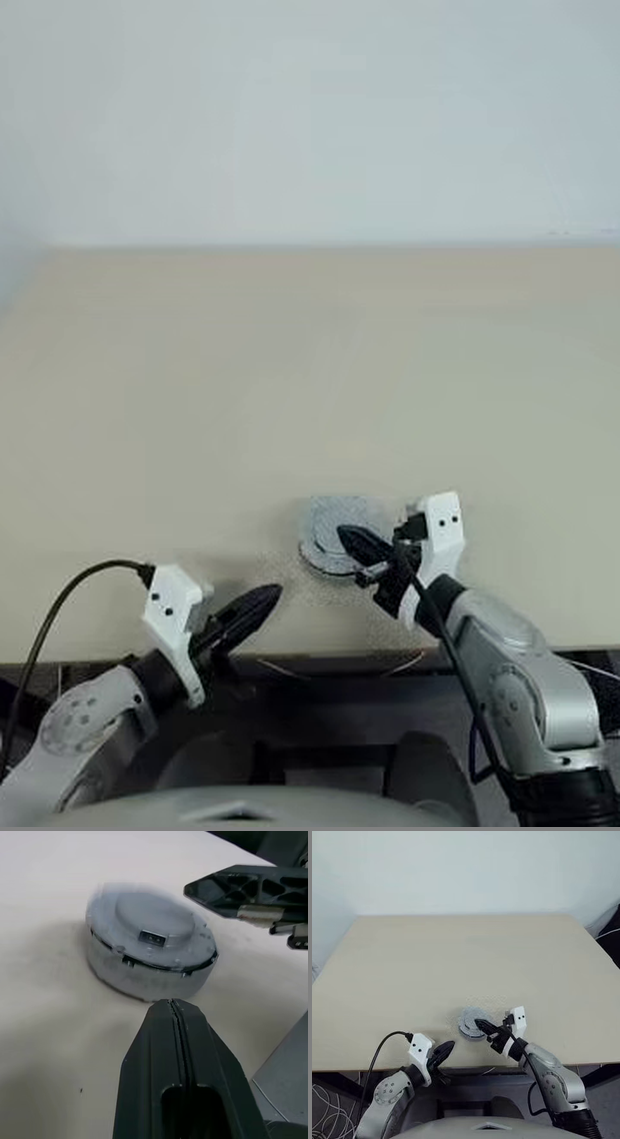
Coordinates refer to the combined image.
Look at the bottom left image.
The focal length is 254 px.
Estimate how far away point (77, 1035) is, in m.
0.131
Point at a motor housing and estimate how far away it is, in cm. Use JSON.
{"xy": [142, 975], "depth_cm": 14.7}
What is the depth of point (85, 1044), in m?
0.128
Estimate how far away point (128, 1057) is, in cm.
6.9
